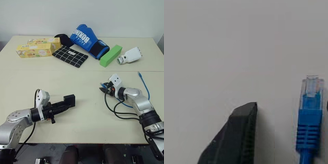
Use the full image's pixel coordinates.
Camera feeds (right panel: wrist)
The blue plug at pixel (310, 113) and the spot at (233, 126) sit about 4 cm from each other.
The distance from the camera to the blue plug at pixel (310, 113) comes out to 9 cm.
Of the spot at (320, 149) and the spot at (227, 130), the camera is closer to the spot at (227, 130).
Measured point to point, the spot at (290, 100) and the spot at (320, 149) are 3 cm apart.
Between the spot at (307, 70) and the spot at (233, 126), the one that comes first in depth is the spot at (233, 126).
The z-distance from the camera to the spot at (290, 100) is 11 cm.
The camera is separated from the spot at (289, 158) by 9 cm.
